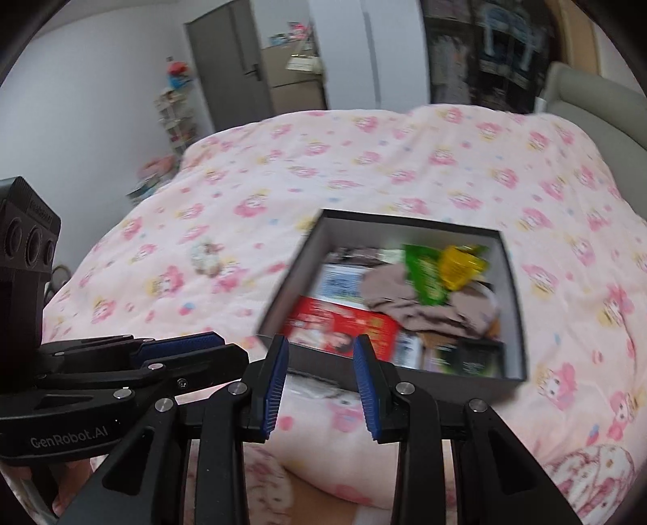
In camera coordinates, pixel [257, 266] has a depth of 0.463 m.
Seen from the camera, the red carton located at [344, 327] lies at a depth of 0.302 m.
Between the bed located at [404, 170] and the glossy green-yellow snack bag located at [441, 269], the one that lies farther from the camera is the bed.
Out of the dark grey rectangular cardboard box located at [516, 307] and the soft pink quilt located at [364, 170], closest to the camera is the dark grey rectangular cardboard box.
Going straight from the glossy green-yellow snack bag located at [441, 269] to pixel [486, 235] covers 0.101 m.
